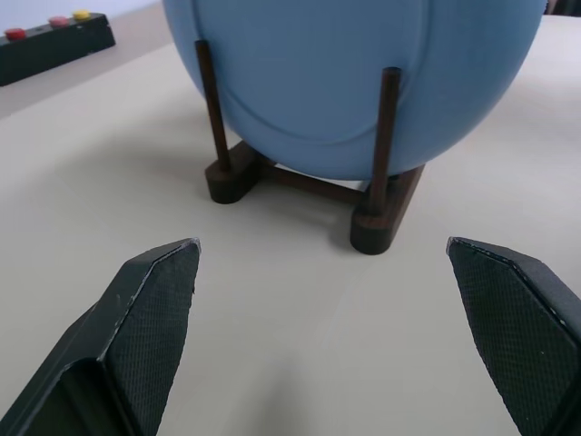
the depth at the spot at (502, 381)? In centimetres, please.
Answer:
7.6 centimetres.
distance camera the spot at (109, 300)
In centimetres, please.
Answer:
6.6 centimetres.
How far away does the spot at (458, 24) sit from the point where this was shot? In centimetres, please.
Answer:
13.3 centimetres.
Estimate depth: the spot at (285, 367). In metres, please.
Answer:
0.152 metres.
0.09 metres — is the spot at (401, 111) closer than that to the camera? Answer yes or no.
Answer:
No.
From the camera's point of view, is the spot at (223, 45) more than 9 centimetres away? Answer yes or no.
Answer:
Yes.
